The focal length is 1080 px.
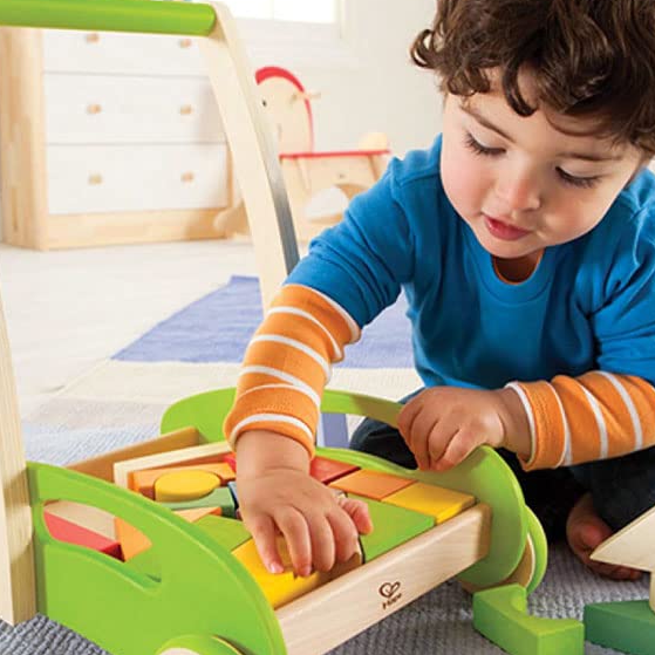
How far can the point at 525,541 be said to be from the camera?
66cm

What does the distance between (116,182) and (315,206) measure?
2.47 feet

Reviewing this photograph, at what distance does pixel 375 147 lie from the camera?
2753 millimetres

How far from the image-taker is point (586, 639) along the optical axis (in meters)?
0.65

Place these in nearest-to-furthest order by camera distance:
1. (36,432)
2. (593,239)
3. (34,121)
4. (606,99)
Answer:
1. (606,99)
2. (593,239)
3. (36,432)
4. (34,121)

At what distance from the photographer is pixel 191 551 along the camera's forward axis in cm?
51

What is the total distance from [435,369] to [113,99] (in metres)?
1.99

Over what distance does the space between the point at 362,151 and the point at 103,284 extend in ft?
2.84

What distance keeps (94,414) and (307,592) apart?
2.15ft

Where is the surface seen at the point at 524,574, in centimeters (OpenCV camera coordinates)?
(12, 16, 68)

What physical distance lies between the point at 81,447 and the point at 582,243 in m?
0.53

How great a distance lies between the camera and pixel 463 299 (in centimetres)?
75

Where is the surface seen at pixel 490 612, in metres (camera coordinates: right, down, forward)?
(0.10, 0.17, 0.64)

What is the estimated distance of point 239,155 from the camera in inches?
31.0

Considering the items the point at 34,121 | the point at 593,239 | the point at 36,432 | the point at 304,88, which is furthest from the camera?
the point at 304,88

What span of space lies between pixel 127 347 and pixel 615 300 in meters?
0.90

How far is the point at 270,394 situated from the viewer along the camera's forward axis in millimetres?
635

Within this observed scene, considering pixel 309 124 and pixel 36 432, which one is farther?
pixel 309 124

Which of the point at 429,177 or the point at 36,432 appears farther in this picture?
the point at 36,432

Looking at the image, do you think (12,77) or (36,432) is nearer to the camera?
(36,432)

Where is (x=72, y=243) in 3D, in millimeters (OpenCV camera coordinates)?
(-610, -201, 2595)

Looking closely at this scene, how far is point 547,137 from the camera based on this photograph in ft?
1.93

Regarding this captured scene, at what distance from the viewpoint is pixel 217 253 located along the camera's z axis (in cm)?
251
